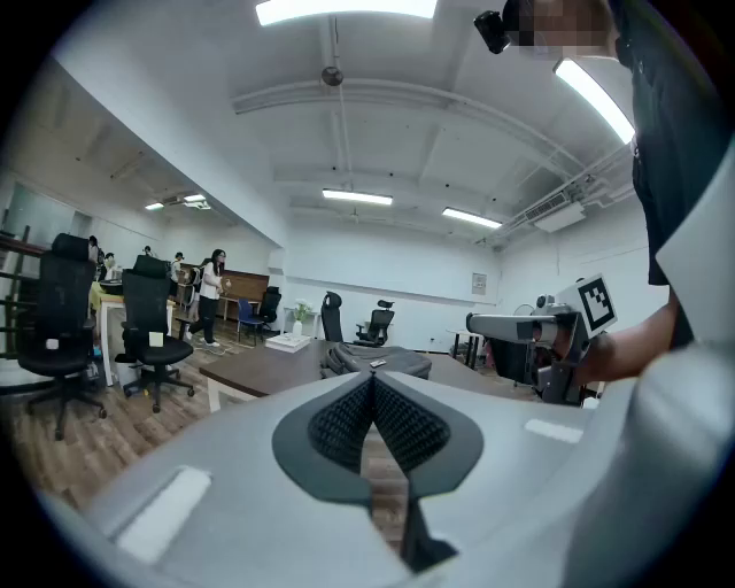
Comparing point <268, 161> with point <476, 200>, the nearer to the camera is point <268, 161>.
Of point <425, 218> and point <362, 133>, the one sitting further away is point <425, 218>.
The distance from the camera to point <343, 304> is 12.8 ft.
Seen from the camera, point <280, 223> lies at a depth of 11.3 ft.
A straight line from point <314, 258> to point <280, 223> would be 3.6 ft long.
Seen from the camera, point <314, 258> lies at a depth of 12.8 ft.
